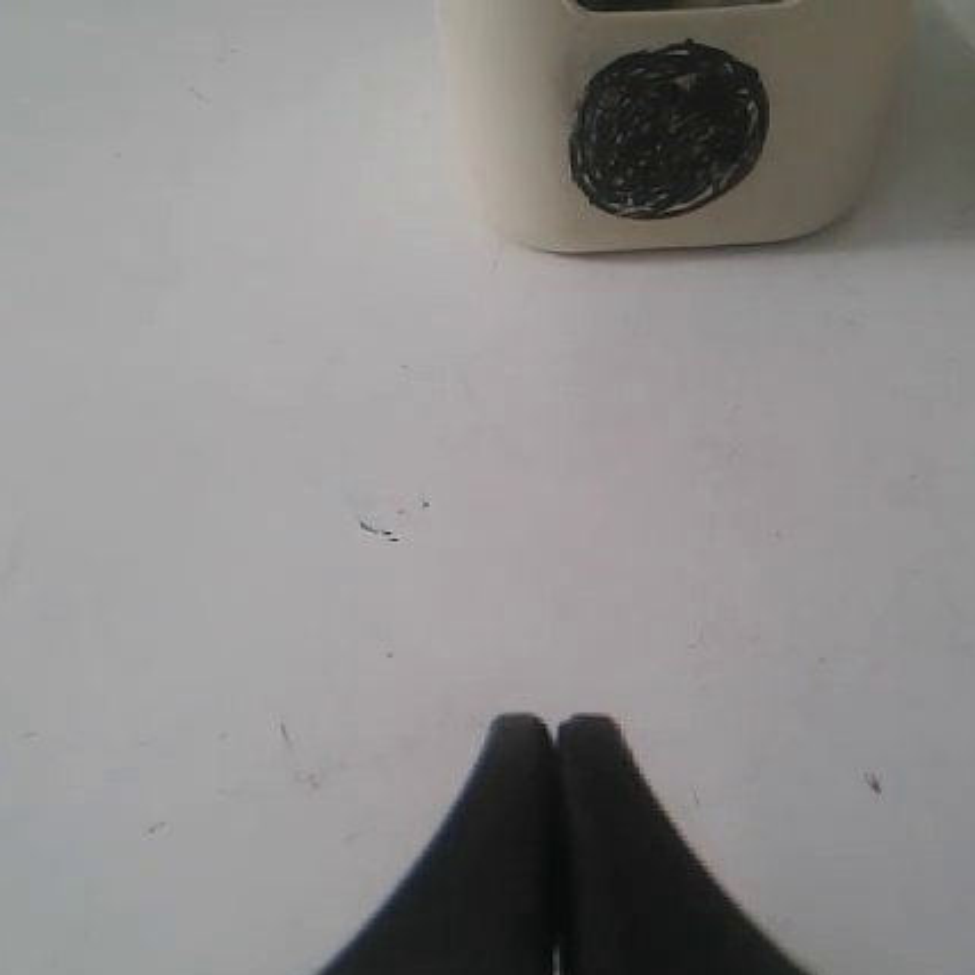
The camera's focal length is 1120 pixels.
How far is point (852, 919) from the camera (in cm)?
23.3
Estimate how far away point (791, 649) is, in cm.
28.6
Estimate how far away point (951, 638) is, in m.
0.287
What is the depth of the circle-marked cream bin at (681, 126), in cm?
40.3
